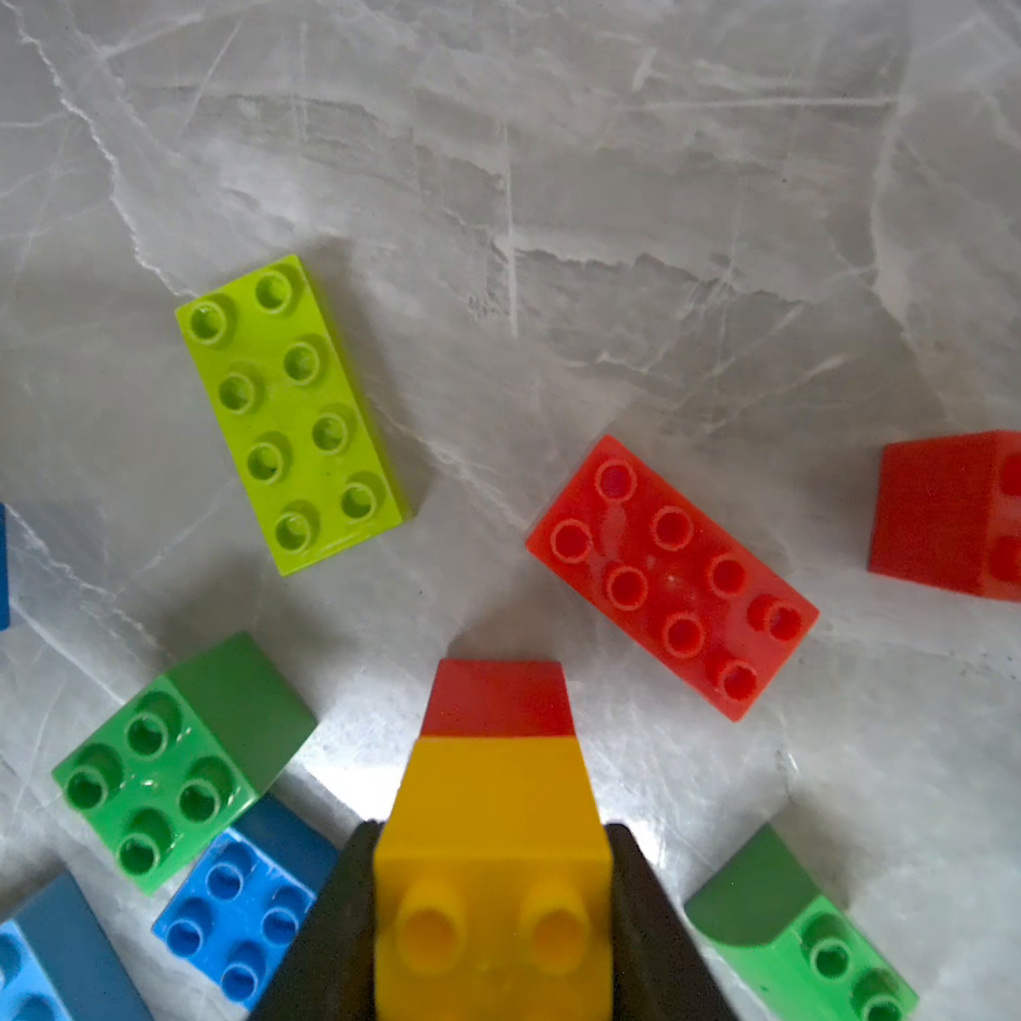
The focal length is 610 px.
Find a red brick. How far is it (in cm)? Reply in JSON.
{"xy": [498, 699], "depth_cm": 13.6}
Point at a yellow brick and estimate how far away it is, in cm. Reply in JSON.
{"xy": [493, 817], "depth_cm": 9.1}
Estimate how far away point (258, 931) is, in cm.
14.2
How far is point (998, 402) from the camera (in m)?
0.157
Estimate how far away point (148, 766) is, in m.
0.125
